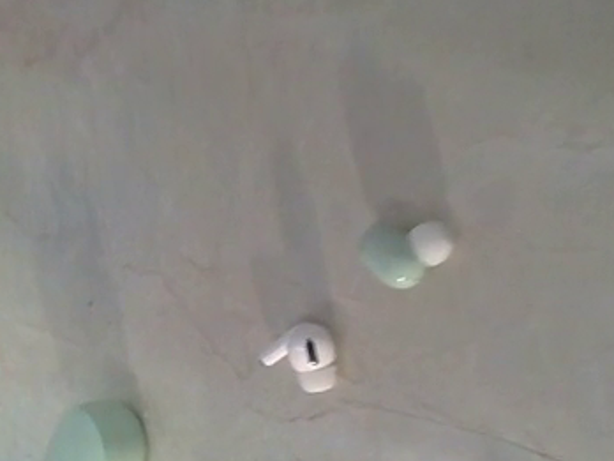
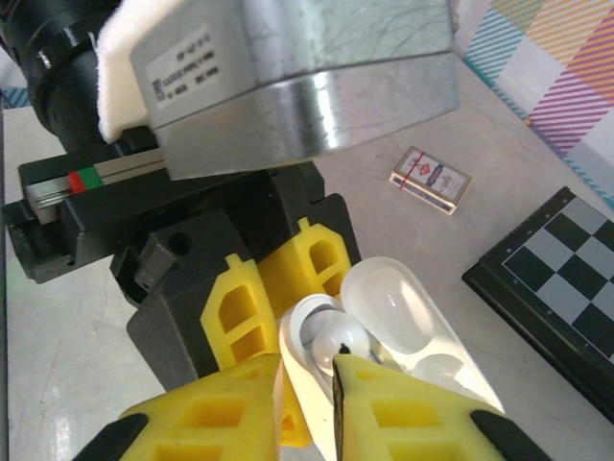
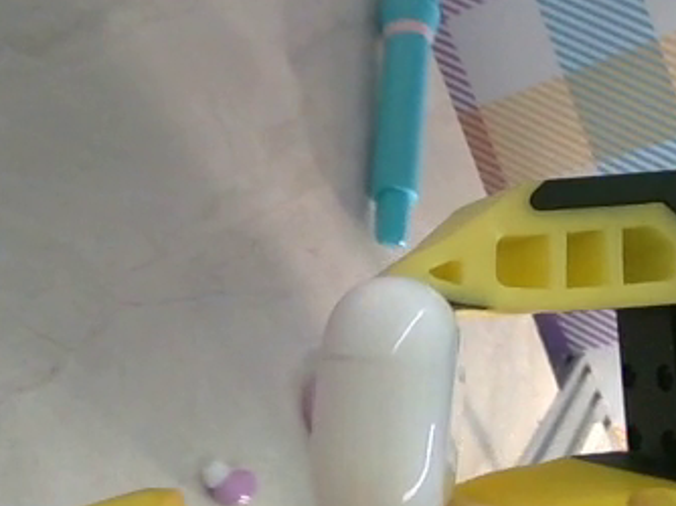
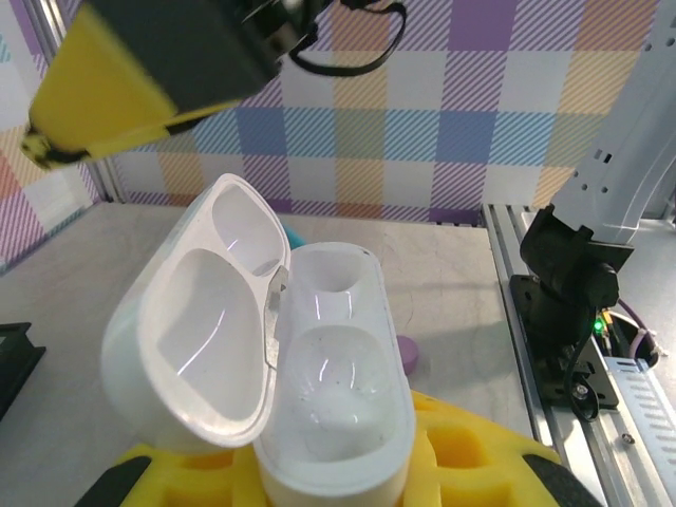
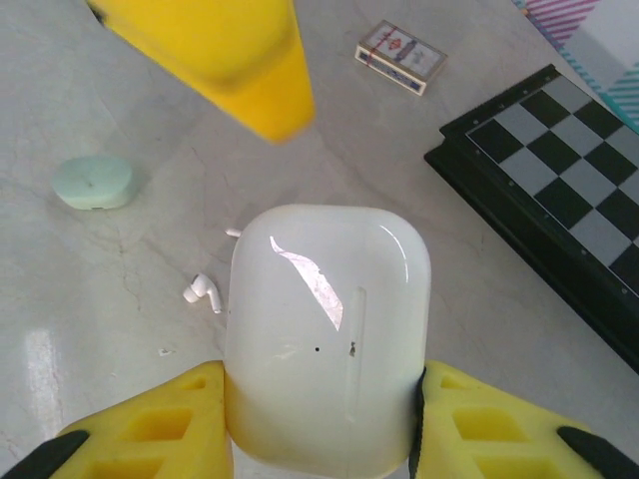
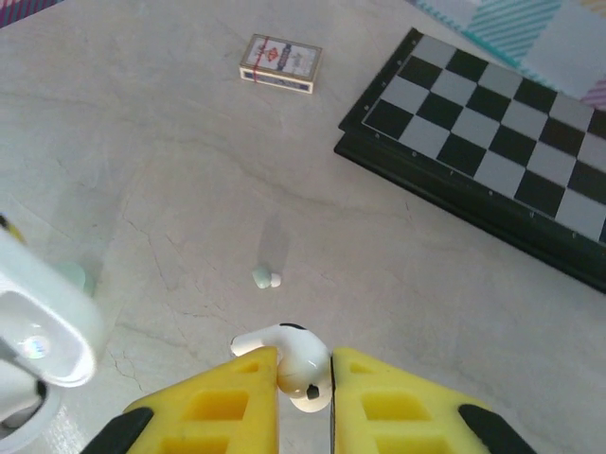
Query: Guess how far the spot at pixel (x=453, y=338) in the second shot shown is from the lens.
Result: 102mm.
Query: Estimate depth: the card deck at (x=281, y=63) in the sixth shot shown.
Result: 435mm.
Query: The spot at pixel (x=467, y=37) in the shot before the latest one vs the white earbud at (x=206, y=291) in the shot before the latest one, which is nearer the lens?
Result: The white earbud at (x=206, y=291) in the shot before the latest one.
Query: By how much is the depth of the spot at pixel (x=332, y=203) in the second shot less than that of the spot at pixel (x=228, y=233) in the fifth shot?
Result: 205mm.
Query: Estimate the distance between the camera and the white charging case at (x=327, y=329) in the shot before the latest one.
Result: 79mm.
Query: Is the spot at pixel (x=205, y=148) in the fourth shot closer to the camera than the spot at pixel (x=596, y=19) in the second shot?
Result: No.
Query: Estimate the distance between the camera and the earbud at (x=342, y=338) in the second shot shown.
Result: 98mm.
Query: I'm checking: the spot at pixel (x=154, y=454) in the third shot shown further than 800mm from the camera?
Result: No.
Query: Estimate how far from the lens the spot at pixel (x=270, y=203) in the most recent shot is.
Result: 377mm.
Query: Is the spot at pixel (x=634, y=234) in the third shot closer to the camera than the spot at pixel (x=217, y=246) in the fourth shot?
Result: No.
